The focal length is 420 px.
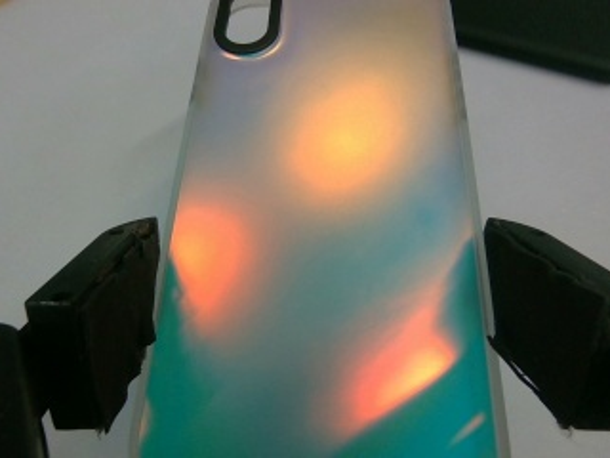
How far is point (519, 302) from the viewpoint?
8.3cm

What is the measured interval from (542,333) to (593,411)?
0.014 m

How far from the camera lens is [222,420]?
0.276ft

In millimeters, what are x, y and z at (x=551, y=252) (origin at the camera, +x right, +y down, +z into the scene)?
(46, 4, 79)

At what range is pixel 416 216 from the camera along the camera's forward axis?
99mm

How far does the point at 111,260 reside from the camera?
0.075 metres

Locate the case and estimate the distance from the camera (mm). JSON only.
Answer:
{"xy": [334, 239], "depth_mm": 97}

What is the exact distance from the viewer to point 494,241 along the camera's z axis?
3.51 inches

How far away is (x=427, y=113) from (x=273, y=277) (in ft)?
0.201

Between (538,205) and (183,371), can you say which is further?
(538,205)

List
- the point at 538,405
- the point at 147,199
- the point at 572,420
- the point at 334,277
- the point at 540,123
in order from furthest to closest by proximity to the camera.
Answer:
the point at 540,123 → the point at 147,199 → the point at 538,405 → the point at 334,277 → the point at 572,420

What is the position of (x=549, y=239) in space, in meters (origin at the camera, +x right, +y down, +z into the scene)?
(0.048, 0.002, 0.085)

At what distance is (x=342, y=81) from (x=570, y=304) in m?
0.082

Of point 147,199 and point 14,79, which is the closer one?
point 147,199

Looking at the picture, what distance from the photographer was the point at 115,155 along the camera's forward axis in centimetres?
19.2

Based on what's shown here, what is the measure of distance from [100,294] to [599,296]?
8.0cm

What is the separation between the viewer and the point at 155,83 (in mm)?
211

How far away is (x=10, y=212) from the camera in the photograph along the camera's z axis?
178mm
